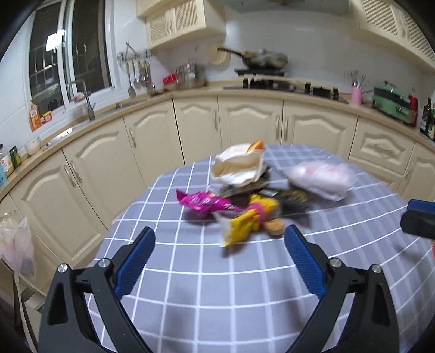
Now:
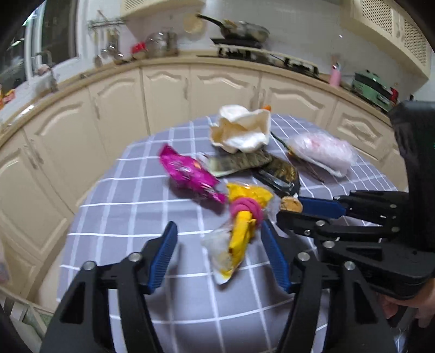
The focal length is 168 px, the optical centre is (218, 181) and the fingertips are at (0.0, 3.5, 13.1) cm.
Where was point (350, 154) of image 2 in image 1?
[346, 178]
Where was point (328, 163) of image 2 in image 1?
[323, 187]
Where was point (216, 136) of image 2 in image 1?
[217, 173]
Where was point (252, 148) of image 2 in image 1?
[240, 184]
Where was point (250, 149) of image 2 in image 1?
[239, 184]
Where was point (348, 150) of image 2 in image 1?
[344, 174]
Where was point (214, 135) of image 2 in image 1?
[215, 172]
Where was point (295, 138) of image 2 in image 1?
[293, 168]
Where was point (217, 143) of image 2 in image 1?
[218, 179]
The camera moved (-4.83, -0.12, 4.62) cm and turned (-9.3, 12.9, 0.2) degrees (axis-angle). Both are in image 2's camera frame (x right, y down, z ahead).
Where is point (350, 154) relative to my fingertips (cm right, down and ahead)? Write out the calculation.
Match in image 1: (346, 178)
Lens distortion: too large to triangulate
Estimated depth ≈ 19.2 cm
Right of the camera ≈ 19.9 cm
Down from the camera ≈ -4.1 cm
Offset = (right, down, depth) - fingertips = (19.9, -4.1, 19.2) - (0.0, 3.5, 13.1) = (19.9, -7.6, 6.1) cm
Between the fingers? no
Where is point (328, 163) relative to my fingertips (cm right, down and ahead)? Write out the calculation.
Match in image 1: (323, 187)
Lens distortion: too large to triangulate
Estimated depth ≈ 18.9 cm
Right of the camera ≈ 14.7 cm
Down from the camera ≈ -2.5 cm
Offset = (right, down, depth) - fingertips = (14.7, -2.5, 18.9) - (0.0, 3.5, 13.1) = (14.7, -6.0, 5.8) cm
Between the fingers? no
